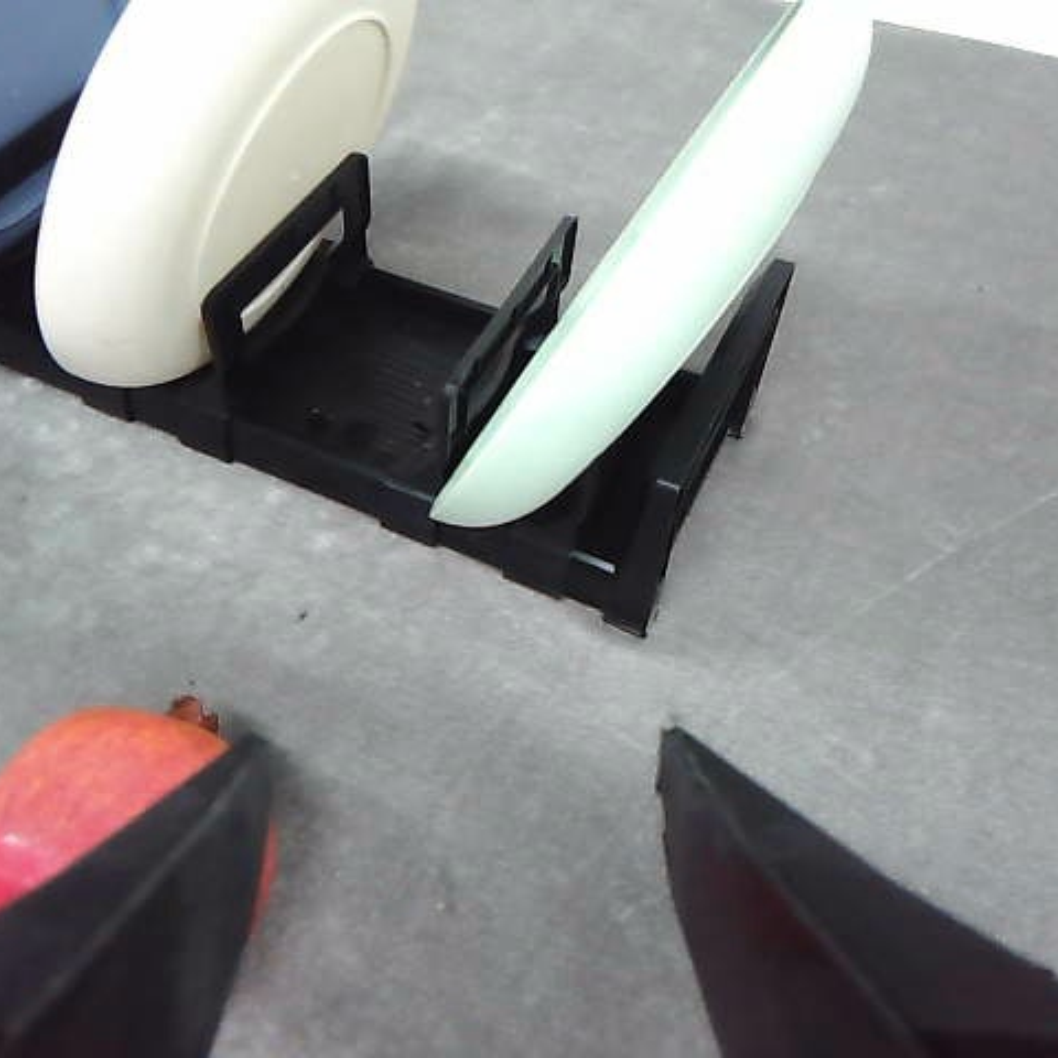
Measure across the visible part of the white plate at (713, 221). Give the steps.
Actual span ≈ 3.1 cm
Edges: (620, 240), (721, 314)
Apparent span = √((721 - 620)² + (314 - 240)²) = 125 px
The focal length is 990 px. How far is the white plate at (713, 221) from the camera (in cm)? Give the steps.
Depth = focal length · actual span / apparent span = 990 · 3.1 / 125 = 24.6 cm
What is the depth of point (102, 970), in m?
0.08
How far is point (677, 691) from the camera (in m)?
0.33
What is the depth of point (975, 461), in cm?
39.5
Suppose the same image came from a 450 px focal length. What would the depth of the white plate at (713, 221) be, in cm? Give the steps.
Depth = focal length · actual span / apparent span = 450 · 3.1 / 125 = 11.2 cm
